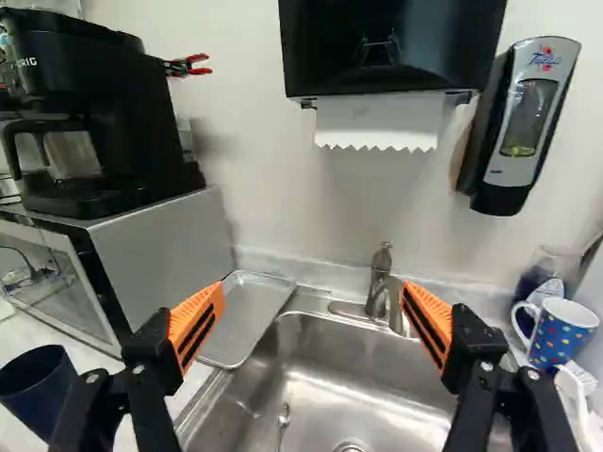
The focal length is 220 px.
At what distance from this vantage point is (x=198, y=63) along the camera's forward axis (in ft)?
1.87

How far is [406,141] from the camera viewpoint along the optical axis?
0.36 metres

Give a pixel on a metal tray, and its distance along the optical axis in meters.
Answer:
(247,314), 0.628 meters

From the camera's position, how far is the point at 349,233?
2.161 ft

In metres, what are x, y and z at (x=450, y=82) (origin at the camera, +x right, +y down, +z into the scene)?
(0.188, -0.206, 0.295)

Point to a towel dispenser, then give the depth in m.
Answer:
(390,46), 0.293 m

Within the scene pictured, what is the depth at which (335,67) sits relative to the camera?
0.32 metres

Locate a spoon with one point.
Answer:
(284, 419)

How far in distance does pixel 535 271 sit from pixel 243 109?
806 mm

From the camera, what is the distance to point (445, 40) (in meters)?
0.27

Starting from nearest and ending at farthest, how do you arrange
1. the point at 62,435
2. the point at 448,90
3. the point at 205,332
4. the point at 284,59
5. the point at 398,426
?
the point at 62,435, the point at 205,332, the point at 448,90, the point at 284,59, the point at 398,426

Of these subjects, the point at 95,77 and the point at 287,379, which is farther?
the point at 287,379

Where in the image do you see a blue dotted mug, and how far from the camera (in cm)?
(558, 331), 41.7 cm

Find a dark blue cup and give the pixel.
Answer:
(38, 380)

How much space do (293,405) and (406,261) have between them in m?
0.50

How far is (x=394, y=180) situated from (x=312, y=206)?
0.23 metres

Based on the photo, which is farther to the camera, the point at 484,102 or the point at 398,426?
the point at 398,426

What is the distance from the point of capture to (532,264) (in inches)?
19.44

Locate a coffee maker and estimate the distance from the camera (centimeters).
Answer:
[89, 113], 42.1 centimeters

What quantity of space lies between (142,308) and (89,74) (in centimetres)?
44.3

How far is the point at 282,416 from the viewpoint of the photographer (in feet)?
1.87

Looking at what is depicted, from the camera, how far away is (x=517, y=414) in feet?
0.33

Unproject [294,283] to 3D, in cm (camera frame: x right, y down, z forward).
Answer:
(-5.0, 15.6, 72.7)
